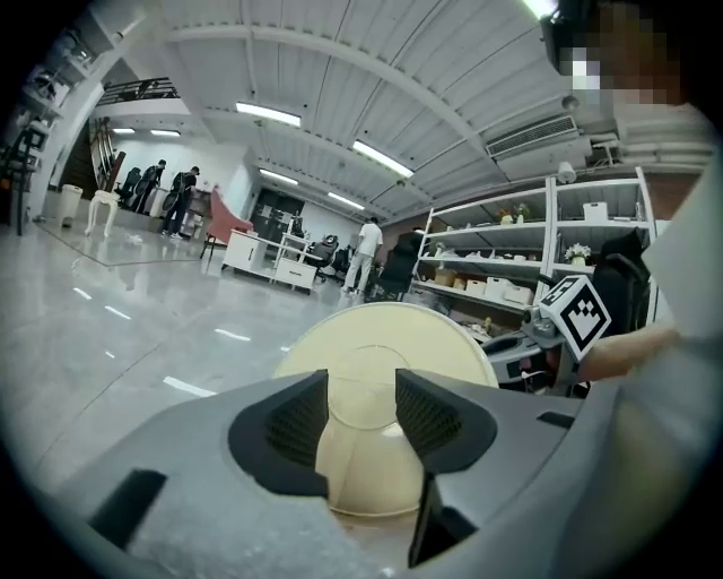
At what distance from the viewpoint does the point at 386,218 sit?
19.180 feet

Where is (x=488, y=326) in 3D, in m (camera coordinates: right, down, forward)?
(1.541, 0.485, 1.765)

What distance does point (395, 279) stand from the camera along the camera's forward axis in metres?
2.625

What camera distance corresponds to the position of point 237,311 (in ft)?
2.542

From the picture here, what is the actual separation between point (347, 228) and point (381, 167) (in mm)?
2925

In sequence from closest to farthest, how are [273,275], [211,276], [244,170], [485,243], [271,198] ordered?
[211,276], [273,275], [485,243], [244,170], [271,198]

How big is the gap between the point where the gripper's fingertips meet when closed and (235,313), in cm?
90.9

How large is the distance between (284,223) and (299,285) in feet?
15.146

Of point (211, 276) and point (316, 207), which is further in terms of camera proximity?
point (316, 207)

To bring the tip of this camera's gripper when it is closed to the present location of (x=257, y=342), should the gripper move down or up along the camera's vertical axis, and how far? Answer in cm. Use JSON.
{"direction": "down", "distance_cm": 16.4}

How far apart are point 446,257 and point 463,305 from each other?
87.5cm

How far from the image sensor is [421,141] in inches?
92.23

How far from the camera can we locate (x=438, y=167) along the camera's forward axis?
9.368 ft

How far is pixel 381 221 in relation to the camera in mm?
6027

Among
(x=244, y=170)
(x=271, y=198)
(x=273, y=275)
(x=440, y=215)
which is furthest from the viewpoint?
(x=271, y=198)

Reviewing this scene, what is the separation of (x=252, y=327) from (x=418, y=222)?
4.666m

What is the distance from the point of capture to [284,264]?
1.703 meters

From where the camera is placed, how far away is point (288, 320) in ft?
3.091

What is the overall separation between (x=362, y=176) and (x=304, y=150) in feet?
5.360

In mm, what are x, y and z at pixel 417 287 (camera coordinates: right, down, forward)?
(982, 26, 2906)

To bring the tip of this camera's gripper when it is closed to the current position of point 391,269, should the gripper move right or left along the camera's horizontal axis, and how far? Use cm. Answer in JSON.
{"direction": "right", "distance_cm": 48.7}

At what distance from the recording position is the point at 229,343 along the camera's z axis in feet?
1.641

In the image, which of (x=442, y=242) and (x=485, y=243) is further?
(x=442, y=242)

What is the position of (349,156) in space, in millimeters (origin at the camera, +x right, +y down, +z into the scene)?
(-250, -2795, 3164)

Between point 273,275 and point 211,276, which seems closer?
point 211,276

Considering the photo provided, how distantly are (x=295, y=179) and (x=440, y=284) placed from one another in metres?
4.938

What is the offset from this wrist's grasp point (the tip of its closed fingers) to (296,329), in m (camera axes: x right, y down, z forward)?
(-0.350, 0.176, 0.747)
